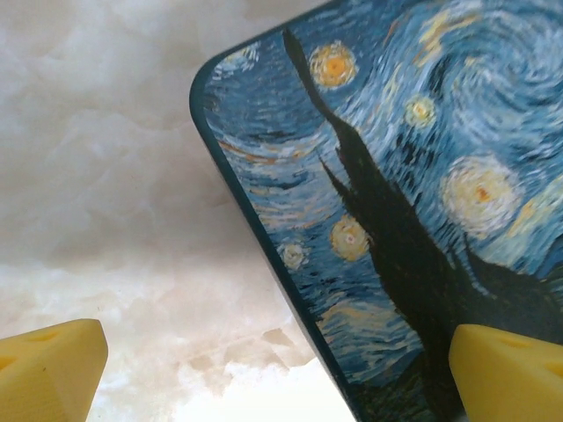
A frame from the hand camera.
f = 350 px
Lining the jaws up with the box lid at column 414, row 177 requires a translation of 3.7 cm to the right and 4.0 cm up.
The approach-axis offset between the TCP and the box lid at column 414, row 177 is 2.0 cm.
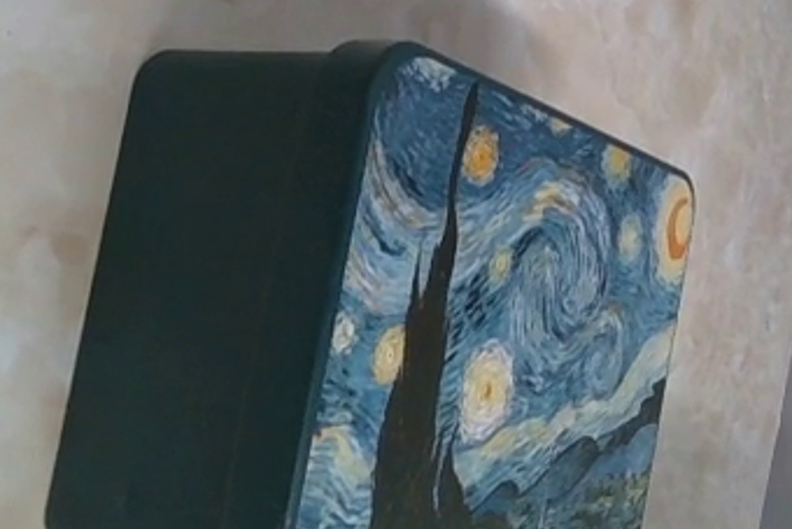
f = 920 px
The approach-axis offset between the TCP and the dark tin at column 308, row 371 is 6.4 cm.
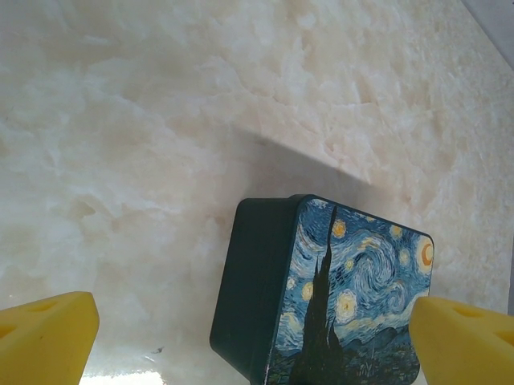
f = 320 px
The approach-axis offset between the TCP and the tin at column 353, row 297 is 10.0 cm.
